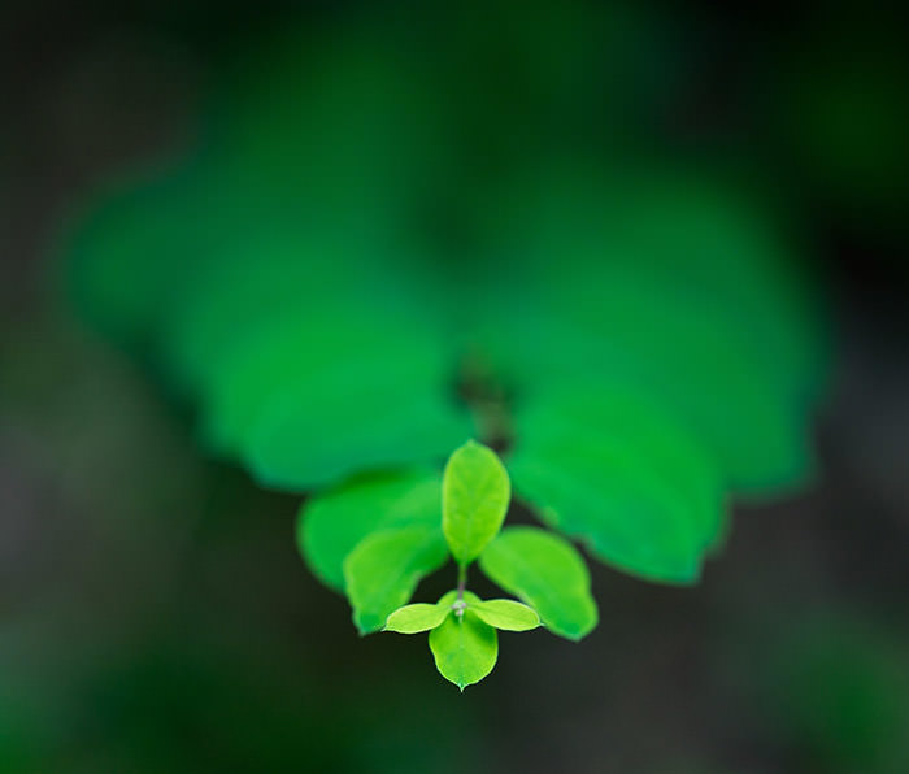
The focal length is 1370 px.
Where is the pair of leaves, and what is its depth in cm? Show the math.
Location: (464, 631)
Edges: (386, 630), (539, 624)
Apparent size = sqrt((539 - 386)^2 + (630 - 624)^2) = 153 px
Actual size ≈ 2.0 cm
Depth = focal length * actual size / apparent size = 1370 * 2.0 / 153 = 17.9 cm
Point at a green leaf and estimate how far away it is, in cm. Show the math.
Location: (620, 481)
Edges: (523, 408), (710, 546)
Apparent size = sqrt((710 - 523)^2 + (546 - 408)^2) = 232 px
Actual size ≈ 3.8 cm
Depth = focal length * actual size / apparent size = 1370 * 3.8 / 232 = 22.4 cm
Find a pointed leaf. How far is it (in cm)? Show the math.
Location: (364, 516)
Edges: (300, 548), (440, 477)
Apparent size = sqrt((440 - 300)^2 + (548 - 477)^2) = 157 px
Actual size ≈ 2.5 cm
Depth = focal length * actual size / apparent size = 1370 * 2.5 / 157 = 21.8 cm
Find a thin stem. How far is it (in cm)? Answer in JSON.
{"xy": [460, 591], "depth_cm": 18.6}
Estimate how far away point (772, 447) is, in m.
0.270
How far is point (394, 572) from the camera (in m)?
0.198
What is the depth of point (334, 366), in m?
0.263
